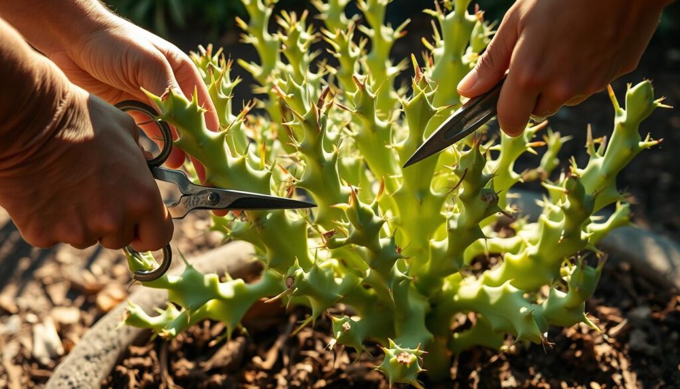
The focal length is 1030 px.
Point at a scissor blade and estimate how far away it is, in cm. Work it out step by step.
Location: (231, 201)
Edge pixels: (167, 205), (315, 204)
Span in the image = sqrt((315 - 167)^2 + (205 - 204)^2) = 148 px
Real span ≈ 9.9 cm
Distance = focal length * real span / span in the image = 1030 * 9.9 / 148 = 68.9 cm
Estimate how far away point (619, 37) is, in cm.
66.3
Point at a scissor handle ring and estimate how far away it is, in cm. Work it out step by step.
Location: (158, 122)
Edge pixels: (134, 100), (167, 158)
Span in the image = sqrt((167 - 134)^2 + (158 - 100)^2) = 67 px
Real span ≈ 4.6 cm
Distance = focal length * real span / span in the image = 1030 * 4.6 / 67 = 70.7 cm
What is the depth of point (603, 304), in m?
0.934
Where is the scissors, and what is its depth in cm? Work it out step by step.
Location: (194, 191)
Edge pixels: (115, 106), (313, 206)
Span in the image = sqrt((313 - 115)^2 + (206 - 106)^2) = 222 px
Real span ≈ 15.1 cm
Distance = focal length * real span / span in the image = 1030 * 15.1 / 222 = 70.1 cm
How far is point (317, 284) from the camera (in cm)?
71.1
